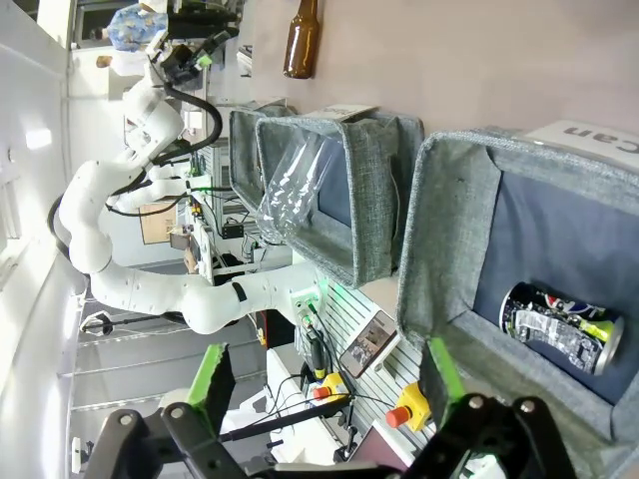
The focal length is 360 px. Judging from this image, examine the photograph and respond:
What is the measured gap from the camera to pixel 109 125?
4.680 metres

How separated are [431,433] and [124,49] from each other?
13.902ft

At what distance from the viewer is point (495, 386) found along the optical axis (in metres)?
0.303

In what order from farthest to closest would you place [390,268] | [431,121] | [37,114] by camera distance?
[37,114] → [390,268] → [431,121]

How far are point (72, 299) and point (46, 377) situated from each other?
5.812 feet

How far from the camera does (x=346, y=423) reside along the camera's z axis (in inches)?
36.93

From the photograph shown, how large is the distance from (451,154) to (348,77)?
0.950 ft

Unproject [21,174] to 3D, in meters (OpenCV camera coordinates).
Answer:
(-3.052, -0.743, 2.731)

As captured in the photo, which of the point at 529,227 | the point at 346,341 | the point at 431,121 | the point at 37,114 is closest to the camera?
the point at 529,227

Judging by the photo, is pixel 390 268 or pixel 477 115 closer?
pixel 477 115

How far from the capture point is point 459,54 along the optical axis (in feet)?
1.113

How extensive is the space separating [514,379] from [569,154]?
0.770 feet

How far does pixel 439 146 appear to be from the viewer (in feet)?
1.002

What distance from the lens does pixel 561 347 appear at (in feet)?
0.803

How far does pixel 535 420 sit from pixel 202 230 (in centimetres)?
267.5

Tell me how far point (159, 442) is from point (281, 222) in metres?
0.550

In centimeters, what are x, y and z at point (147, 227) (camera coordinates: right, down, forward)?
(-194.9, -22.3, 376.1)

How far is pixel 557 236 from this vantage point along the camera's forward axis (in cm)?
27.3

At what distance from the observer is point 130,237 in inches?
205.41

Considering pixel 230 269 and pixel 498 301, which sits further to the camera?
pixel 230 269

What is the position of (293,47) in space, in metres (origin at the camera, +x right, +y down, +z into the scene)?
(-0.049, -0.370, 0.598)

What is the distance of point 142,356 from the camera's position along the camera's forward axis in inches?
150.53

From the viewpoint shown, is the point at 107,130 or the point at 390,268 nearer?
the point at 390,268
